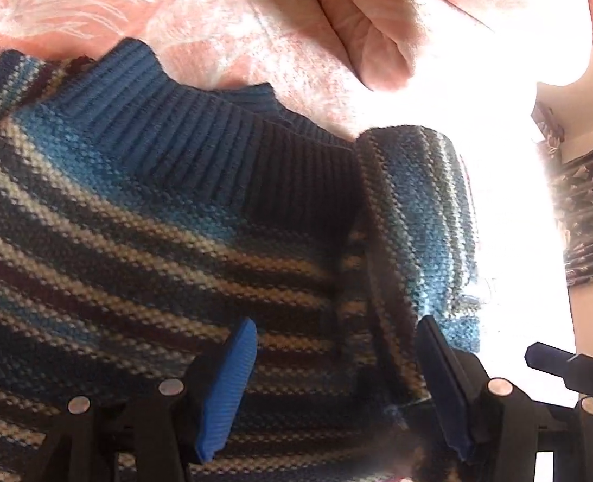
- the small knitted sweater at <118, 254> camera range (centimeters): 15
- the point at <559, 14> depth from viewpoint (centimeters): 24
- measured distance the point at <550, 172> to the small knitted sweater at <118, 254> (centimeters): 298
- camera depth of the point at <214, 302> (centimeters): 16
